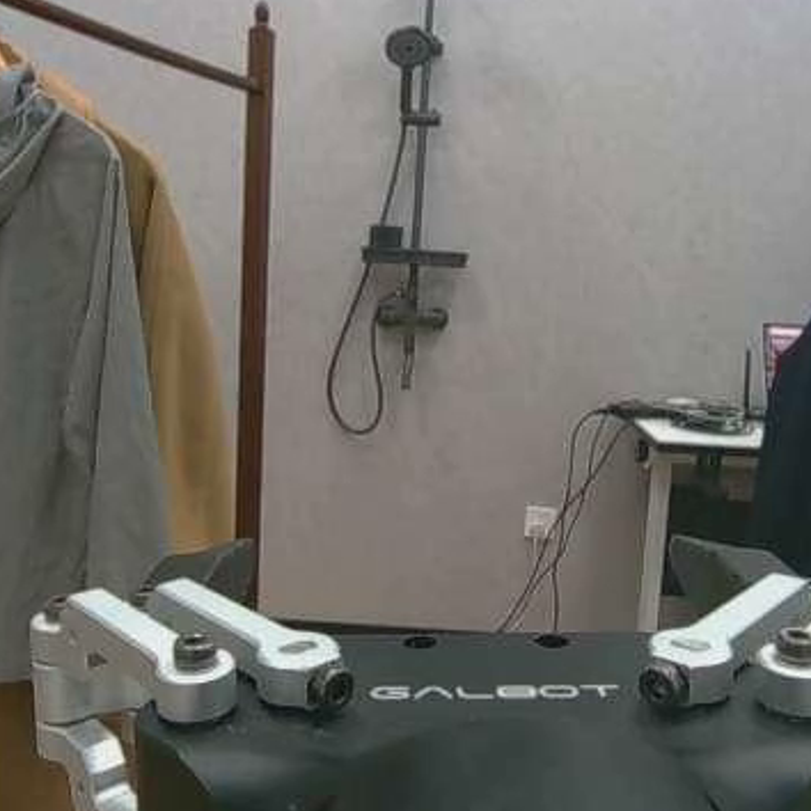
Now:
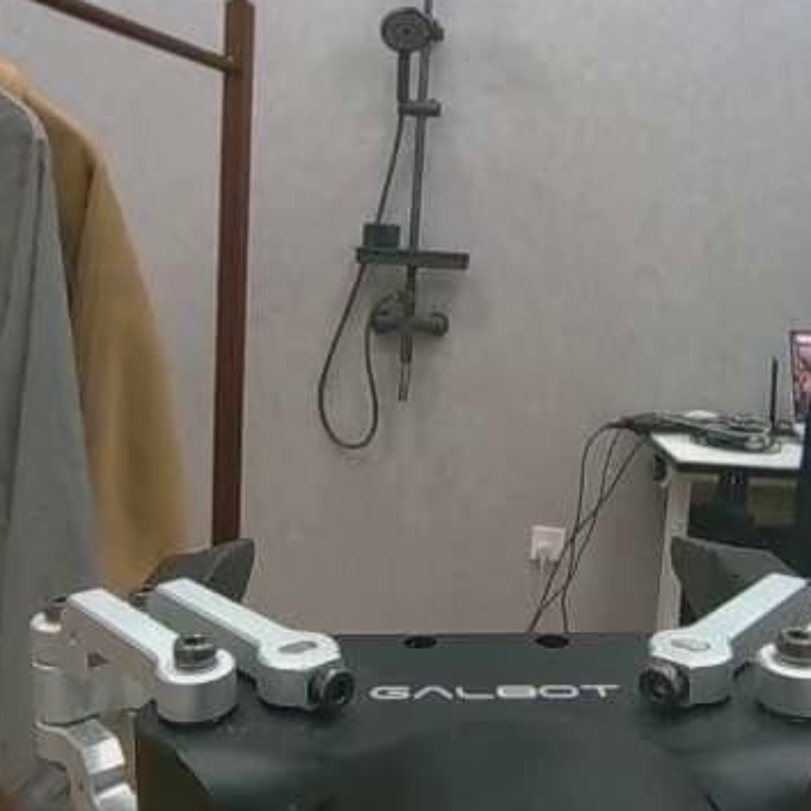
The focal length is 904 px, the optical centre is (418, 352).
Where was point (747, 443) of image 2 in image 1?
[722, 426]
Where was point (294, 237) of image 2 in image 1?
[304, 237]
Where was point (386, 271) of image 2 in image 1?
[390, 269]
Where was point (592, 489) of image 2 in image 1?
[580, 470]
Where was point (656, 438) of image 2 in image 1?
[639, 422]
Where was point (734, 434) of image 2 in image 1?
[710, 418]
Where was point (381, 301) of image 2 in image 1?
[385, 297]
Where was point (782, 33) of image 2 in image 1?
[756, 48]
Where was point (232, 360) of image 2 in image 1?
[255, 349]
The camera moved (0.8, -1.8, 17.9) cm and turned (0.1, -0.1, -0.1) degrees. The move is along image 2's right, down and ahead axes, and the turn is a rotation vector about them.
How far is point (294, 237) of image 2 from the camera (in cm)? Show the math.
Match in image 1: (304, 237)
Lens distortion: small
Corrected for the turn = (304, 237) rotated by (-0.1, 0.1, 0.1) degrees = (306, 238)
Parallax in x = 306 - 294 = 12 px
Pixels from centre = 306 - 418 = -112 px
Depth = (focal length * move right - pixels from centre * move ahead) / parallax = (904 * 0.8 - (-112) * 17.9) / 12 = (723.2 - (-2004.8)) / 12 = 2728 / 12 = 227.3 cm
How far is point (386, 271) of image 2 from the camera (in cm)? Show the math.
Match in image 1: (390, 269)
Lens distortion: small
Corrected for the turn = (390, 269) rotated by (-0.1, 0.1, 0.1) degrees = (392, 271)
Parallax in x = 392 - 386 = 6 px, too small to triangulate
Depth by eye ≈ 229.5 cm
